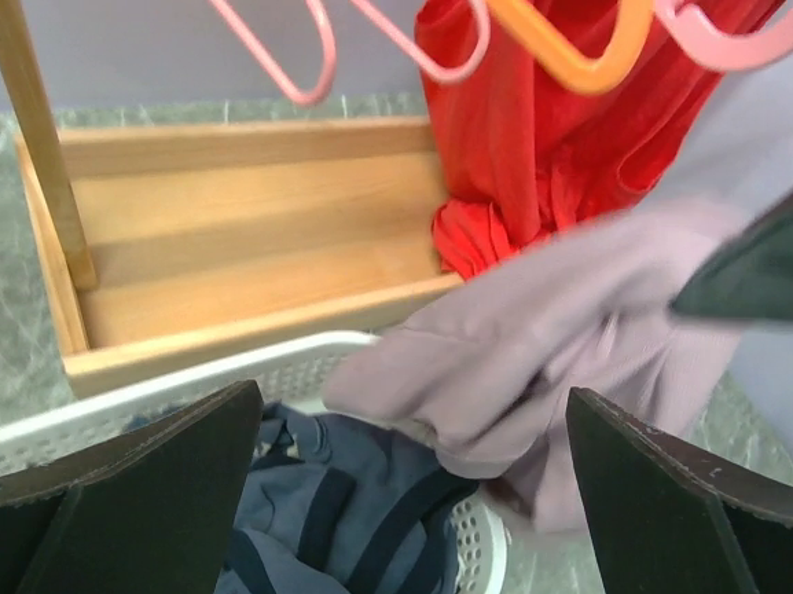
To get the mauve cloth located at <483, 367> over to the white basket located at <290, 370>, would it have to go right or left in the image?
Left.
If the gripper picked up the mauve cloth located at <483, 367>, would it bring it closer to the camera or farther from the camera to place it at the white basket located at <290, 370>?
Farther.
gripper needs to line up with the garment located at <540, 157> — move left or right?
Right.
